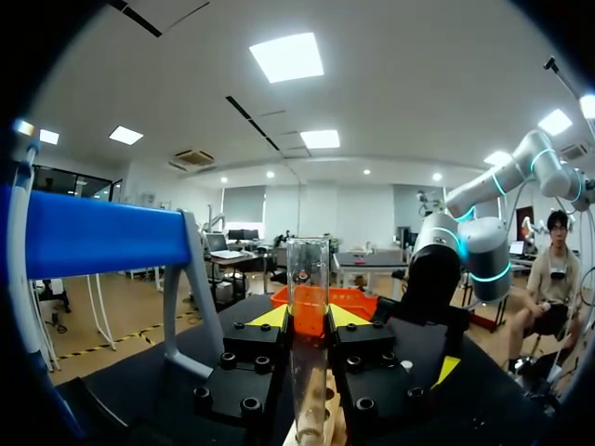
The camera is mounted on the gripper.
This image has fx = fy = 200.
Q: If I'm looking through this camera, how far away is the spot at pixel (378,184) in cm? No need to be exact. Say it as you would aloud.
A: five hundred ten centimetres
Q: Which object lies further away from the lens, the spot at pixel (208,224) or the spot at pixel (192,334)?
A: the spot at pixel (208,224)
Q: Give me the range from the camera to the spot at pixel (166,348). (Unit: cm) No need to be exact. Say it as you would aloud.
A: twenty-four centimetres
